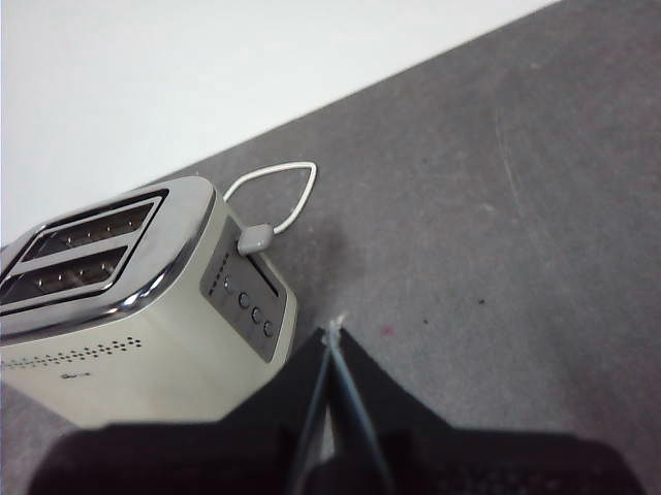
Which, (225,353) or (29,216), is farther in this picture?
(29,216)

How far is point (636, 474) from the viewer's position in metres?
0.28

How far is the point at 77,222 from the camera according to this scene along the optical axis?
423 millimetres

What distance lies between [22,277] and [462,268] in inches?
15.16

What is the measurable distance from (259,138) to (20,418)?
1.782 feet

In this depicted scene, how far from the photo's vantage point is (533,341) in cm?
36.4

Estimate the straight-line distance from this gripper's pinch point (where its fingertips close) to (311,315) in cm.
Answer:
35.1

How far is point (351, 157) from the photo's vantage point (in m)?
0.67

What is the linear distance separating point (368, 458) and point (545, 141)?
1.699 feet

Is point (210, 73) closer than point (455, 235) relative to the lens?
No

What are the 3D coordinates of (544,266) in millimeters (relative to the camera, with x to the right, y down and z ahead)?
(180, 18, 407)

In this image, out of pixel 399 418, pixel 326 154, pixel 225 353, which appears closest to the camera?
pixel 399 418

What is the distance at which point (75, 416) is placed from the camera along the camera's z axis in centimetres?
42.4

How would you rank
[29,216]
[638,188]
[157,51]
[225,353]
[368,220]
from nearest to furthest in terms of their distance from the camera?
[225,353] → [638,188] → [368,220] → [157,51] → [29,216]

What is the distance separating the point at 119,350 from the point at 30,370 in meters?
0.09

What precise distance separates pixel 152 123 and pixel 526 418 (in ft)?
2.52

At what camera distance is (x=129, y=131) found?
84.2 cm

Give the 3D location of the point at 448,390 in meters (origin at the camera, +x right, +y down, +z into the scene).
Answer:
(0.086, 0.113, 0.364)

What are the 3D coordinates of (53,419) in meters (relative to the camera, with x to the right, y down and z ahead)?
(-0.325, 0.198, 0.531)

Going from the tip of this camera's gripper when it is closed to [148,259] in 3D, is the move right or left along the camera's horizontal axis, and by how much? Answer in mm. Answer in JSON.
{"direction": "left", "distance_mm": 134}

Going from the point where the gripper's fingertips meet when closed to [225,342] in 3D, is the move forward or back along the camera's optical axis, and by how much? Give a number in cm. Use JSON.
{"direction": "forward", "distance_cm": 22.1}

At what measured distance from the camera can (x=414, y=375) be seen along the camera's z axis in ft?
1.26

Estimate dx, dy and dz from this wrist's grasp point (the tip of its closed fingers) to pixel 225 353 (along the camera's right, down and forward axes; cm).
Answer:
(-8.6, 5.7, 22.3)

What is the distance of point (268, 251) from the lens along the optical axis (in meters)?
0.59

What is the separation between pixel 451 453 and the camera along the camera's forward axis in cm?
5.5

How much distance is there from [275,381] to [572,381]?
0.998 ft
